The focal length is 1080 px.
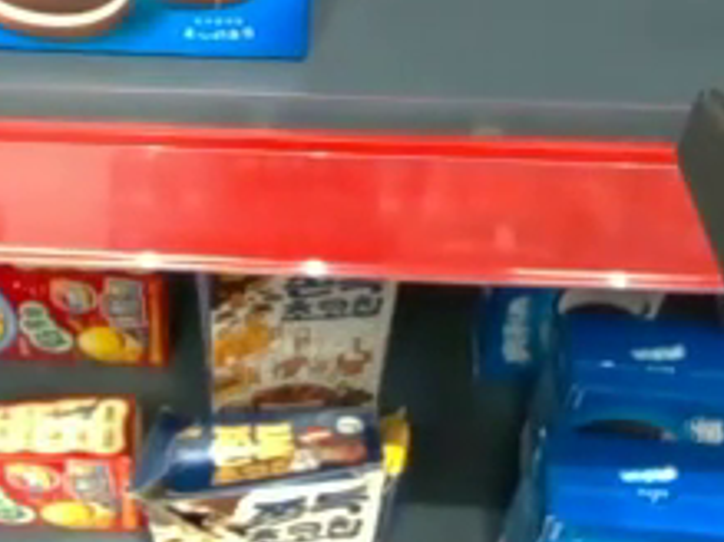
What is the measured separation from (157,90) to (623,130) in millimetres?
111

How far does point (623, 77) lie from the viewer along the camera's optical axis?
0.940 ft

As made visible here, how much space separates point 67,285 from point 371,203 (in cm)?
39.1

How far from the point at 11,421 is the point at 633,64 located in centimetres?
38.1

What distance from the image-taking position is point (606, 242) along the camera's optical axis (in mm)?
275

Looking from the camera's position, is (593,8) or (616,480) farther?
(616,480)

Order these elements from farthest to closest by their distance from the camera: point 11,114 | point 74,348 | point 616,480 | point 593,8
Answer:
point 74,348 > point 616,480 > point 593,8 > point 11,114

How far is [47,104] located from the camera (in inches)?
9.83

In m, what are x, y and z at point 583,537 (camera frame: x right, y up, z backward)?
(0.099, -0.122, -0.535)

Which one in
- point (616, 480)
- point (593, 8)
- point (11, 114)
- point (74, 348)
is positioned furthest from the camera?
point (74, 348)

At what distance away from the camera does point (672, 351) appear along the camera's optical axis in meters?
0.572

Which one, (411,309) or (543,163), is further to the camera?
(411,309)

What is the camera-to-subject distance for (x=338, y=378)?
640 millimetres

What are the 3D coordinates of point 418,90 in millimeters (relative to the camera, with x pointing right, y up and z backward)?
(13, 45, -274)

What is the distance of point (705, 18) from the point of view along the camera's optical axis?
30.5 cm

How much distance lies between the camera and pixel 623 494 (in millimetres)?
537

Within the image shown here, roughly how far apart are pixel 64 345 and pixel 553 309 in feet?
0.950

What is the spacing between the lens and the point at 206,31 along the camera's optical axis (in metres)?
0.254

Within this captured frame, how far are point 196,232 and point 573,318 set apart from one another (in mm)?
359

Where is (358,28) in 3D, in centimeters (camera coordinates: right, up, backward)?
(-0.1, 6.4, -28.6)

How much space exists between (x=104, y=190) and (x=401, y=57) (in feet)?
0.278

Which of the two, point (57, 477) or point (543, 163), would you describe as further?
point (57, 477)

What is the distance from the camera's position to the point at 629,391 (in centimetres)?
55.9
